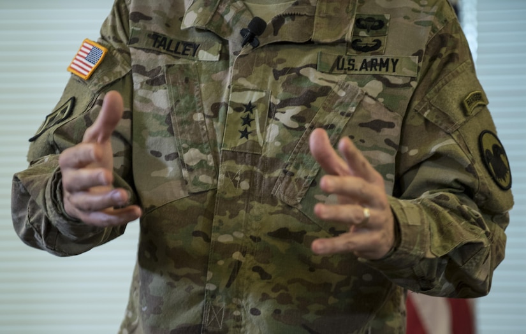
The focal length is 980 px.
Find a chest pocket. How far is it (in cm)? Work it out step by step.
Location: (338, 125)
Edge pixels: (285, 202), (383, 105)
Size in the image = √((383 − 285)² + (202 − 105)²) = 138 px
Real size ≈ 16.6 cm
Depth = focal length × real size ÷ size in the image = 980 × 16.6 ÷ 138 = 117.9 cm
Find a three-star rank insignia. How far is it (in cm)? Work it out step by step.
Location: (246, 120)
Edge pixels: (240, 151), (251, 90)
Size in the image = √((251 − 240)² + (151 − 90)²) = 62 px
Real size ≈ 7.5 cm
Depth = focal length × real size ÷ size in the image = 980 × 7.5 ÷ 62 = 118.5 cm
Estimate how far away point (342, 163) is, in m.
0.984
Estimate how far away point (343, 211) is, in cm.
94.4
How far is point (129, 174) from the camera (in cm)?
122.5
